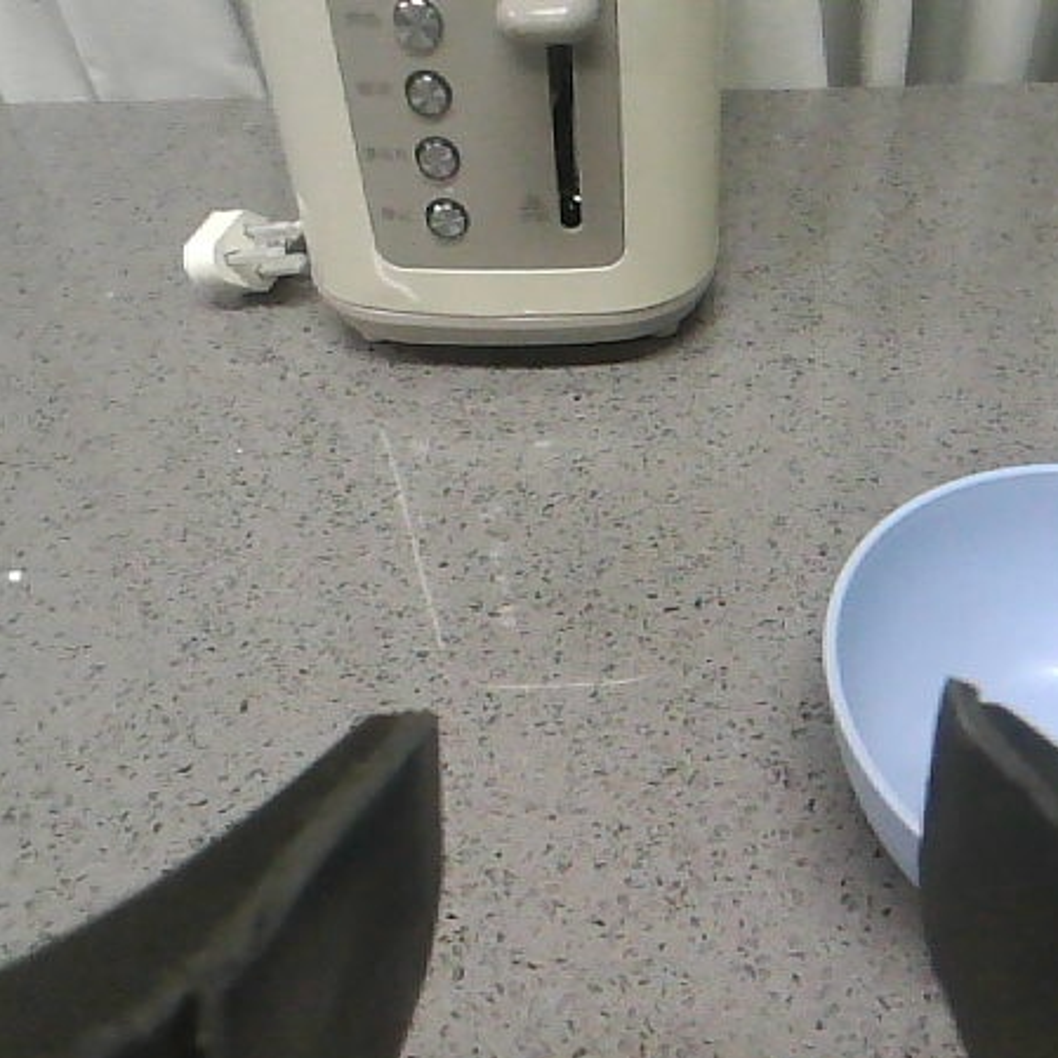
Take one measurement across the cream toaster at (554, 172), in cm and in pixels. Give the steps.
Real size ≈ 14.0 cm
Opposite edges: (291, 172), (717, 172)
Size in pixels = 717 - 291 = 426 px
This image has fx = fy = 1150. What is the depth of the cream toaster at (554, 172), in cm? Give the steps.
Distance from the camera = focal length * real size / size in pixels = 1150 * 14.0 / 426 = 37.8 cm
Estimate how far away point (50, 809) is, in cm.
28.6
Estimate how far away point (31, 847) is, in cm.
27.9
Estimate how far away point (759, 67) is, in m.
0.603
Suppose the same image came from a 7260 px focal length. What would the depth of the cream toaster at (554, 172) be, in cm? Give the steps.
Distance from the camera = focal length * real size / size in pixels = 7260 * 14.0 / 426 = 238.6 cm
